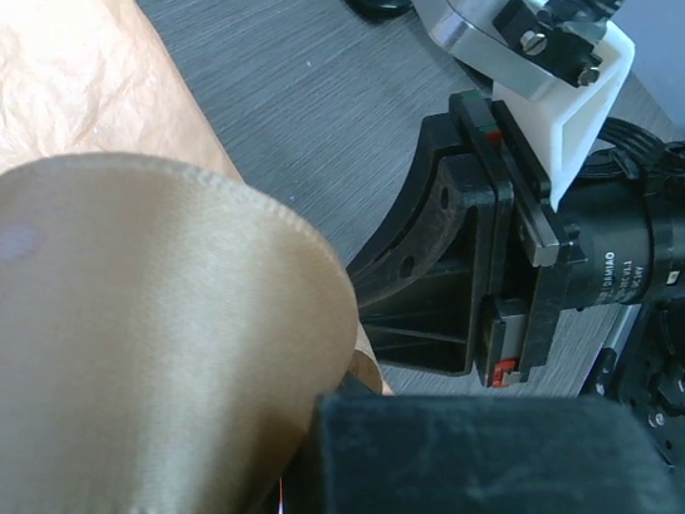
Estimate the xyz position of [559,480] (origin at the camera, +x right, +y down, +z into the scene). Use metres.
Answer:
(0.012, 0.013, 0.033)

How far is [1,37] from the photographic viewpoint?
0.181 meters

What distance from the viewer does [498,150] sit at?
187 mm

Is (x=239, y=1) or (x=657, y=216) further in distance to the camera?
(x=239, y=1)

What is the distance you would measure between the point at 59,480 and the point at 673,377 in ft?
1.575

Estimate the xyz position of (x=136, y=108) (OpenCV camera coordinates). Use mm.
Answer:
(-87, -62, 219)

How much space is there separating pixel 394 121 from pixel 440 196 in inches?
8.25

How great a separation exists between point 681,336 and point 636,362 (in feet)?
0.143

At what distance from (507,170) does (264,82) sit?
0.202 metres

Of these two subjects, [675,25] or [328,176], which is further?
[675,25]

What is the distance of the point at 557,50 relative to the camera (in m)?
0.142

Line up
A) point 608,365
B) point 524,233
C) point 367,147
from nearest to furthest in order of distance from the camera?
1. point 524,233
2. point 367,147
3. point 608,365

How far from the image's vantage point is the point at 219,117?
0.307 m

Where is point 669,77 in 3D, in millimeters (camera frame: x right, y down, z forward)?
(355, -197, 627)

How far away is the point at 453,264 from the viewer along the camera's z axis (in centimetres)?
19.5

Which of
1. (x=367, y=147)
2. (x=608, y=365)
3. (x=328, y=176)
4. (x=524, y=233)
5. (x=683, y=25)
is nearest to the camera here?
(x=524, y=233)

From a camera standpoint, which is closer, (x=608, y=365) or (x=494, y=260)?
(x=494, y=260)

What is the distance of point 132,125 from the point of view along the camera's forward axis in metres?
0.217

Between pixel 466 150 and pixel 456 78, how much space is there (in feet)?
0.882

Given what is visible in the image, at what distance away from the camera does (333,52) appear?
1.226 ft

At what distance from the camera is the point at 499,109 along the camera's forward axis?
0.634 ft

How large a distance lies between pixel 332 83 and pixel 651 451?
35.3 cm

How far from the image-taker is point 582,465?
3.4 centimetres
